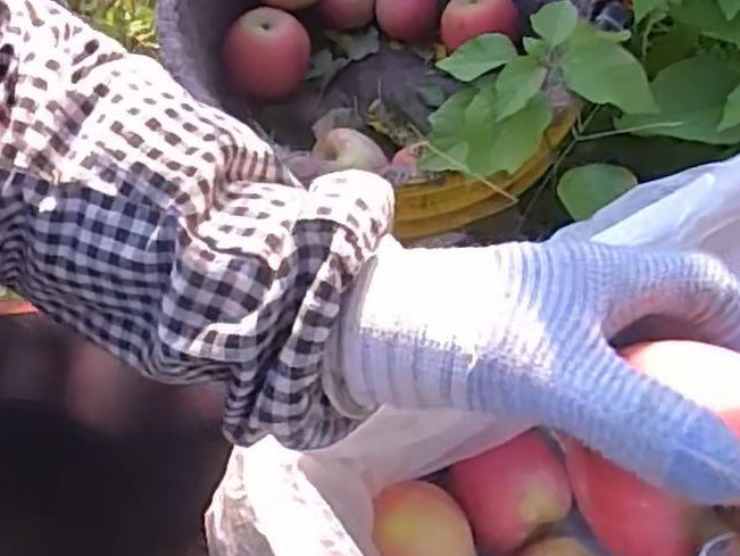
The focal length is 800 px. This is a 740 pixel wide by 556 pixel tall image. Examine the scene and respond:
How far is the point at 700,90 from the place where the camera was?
1.917ft

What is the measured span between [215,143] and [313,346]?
0.291 ft

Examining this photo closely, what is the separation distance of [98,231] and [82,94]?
0.054 metres

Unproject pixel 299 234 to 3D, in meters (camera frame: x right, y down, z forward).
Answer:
(-0.022, -0.014, 0.246)

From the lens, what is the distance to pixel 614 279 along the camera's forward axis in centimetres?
26.0

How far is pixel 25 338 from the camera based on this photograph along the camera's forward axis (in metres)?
0.419

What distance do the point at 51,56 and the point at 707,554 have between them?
0.900 ft

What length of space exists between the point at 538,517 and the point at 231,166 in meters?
0.366

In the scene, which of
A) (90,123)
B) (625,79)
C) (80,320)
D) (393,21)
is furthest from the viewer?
(393,21)

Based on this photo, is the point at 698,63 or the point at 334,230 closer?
the point at 334,230

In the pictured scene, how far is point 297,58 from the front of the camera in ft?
2.488

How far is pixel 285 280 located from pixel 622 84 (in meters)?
0.311

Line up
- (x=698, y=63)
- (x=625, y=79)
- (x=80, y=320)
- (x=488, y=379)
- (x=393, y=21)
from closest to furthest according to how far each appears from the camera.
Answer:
(x=488, y=379)
(x=80, y=320)
(x=625, y=79)
(x=698, y=63)
(x=393, y=21)

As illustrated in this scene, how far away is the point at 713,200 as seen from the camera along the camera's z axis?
43.3 centimetres

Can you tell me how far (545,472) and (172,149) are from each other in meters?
0.376

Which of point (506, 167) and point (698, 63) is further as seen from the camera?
point (698, 63)

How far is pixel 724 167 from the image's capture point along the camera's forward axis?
0.432 metres

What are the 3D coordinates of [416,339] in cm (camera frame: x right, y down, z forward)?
(1.3, 1.8, 24.7)

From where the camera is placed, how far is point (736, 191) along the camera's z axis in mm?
432

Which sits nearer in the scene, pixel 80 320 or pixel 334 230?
pixel 334 230

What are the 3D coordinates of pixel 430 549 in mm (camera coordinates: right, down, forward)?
(36, 171, 542)

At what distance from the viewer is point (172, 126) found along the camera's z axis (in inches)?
11.40

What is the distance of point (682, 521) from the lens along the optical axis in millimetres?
238
